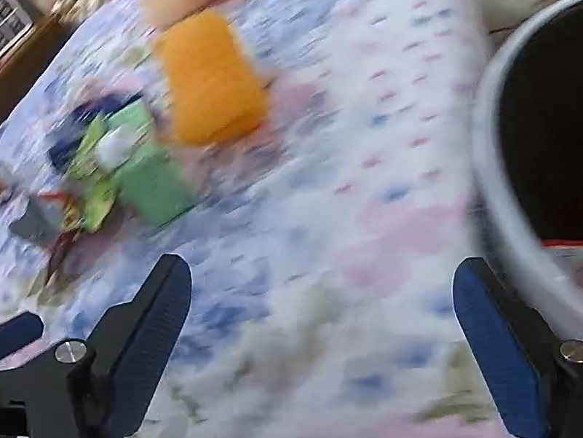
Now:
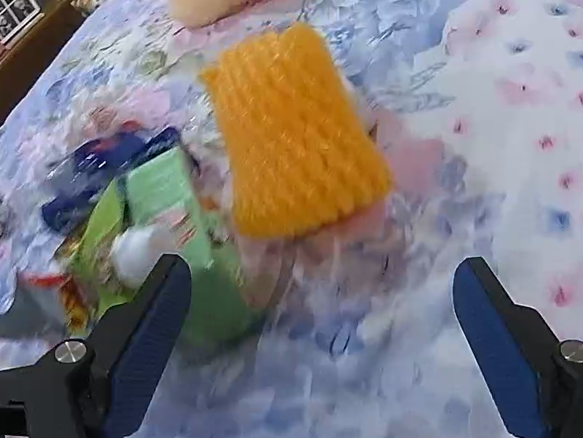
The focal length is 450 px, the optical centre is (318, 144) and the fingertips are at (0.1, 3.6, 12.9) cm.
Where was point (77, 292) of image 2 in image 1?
[72, 197]
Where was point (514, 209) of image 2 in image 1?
[350, 116]
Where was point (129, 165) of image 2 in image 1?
[110, 112]
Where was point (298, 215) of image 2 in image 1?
[207, 124]
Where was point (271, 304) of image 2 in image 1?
[198, 195]
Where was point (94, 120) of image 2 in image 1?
[87, 91]
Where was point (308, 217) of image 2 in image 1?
[213, 125]
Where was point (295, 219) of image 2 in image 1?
[205, 126]
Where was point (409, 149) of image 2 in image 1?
[292, 90]
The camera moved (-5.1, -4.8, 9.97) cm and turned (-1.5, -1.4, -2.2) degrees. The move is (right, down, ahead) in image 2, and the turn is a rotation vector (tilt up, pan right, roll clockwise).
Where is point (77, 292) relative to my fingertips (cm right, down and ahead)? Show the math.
In image 1: (72, 197)
Lens distortion: too large to triangulate
Depth ≈ 18.9 cm
Right of the camera ≈ -11.8 cm
Down from the camera ≈ 7.3 cm
From the fingertips = (right, down, depth) - fingertips = (-11.8, 7.3, 18.9) - (0.1, 3.6, 12.9) = (-11.9, 3.7, 6.0) cm
Would the fingertips close on that exact spot? no
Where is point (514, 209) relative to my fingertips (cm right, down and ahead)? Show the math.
In image 1: (350, 116)
Lens distortion: too large to triangulate
Depth ≈ 16.3 cm
Right of the camera ≈ 7.7 cm
Down from the camera ≈ 2.6 cm
From the fingertips = (right, down, depth) - fingertips = (7.7, 2.6, 16.3) - (0.1, 3.6, 12.9) = (7.6, -1.0, 3.4) cm
Would the fingertips close on that exact spot? no
